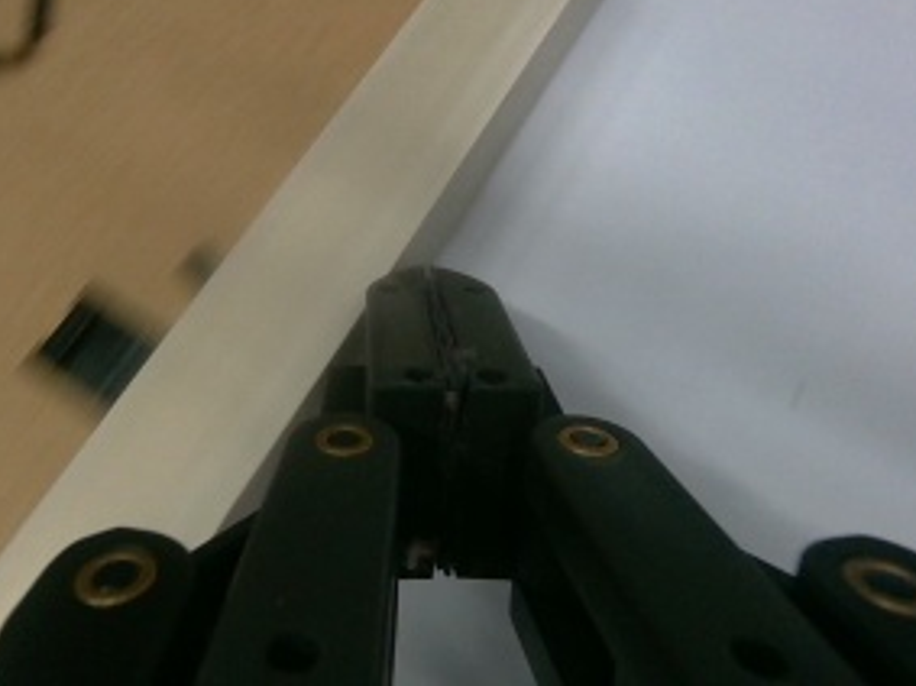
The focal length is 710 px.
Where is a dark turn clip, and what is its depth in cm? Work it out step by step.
Pixel: (82, 338)
Endpoints: (72, 381), (122, 314)
Span in the image = √((122 − 72)² + (381 − 314)²) = 84 px
Physical span ≈ 1.2 cm
Depth = focal length × physical span ÷ span in the image = 710 × 1.2 ÷ 84 = 10.1 cm
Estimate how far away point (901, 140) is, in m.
0.123
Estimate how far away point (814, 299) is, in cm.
11.3
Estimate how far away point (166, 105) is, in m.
0.124
